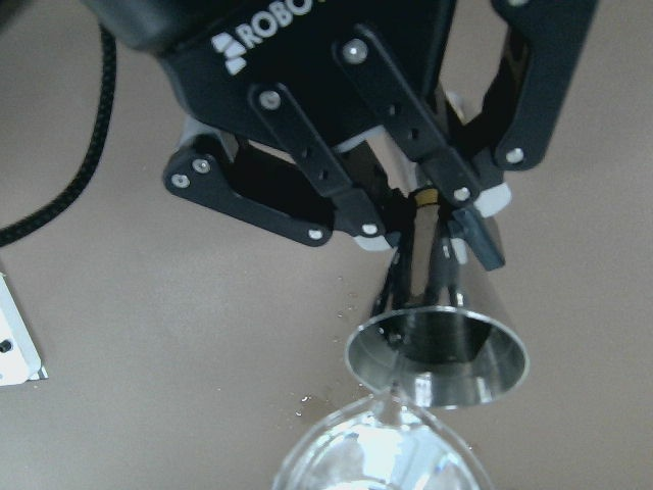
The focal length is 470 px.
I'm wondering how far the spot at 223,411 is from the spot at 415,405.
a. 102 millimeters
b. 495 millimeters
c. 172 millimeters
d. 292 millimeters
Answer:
d.
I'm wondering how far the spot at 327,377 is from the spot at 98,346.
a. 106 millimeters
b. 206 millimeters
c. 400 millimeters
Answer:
b.
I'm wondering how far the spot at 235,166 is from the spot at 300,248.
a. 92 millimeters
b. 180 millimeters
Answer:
b.
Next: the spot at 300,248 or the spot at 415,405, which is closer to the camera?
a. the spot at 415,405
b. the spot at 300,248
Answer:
a.
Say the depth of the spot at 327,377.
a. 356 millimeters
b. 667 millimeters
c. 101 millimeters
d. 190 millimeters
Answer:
a.
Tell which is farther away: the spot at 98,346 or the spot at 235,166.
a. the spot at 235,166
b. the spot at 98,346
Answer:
b.
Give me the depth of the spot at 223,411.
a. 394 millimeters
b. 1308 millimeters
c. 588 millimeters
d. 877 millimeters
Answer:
a.
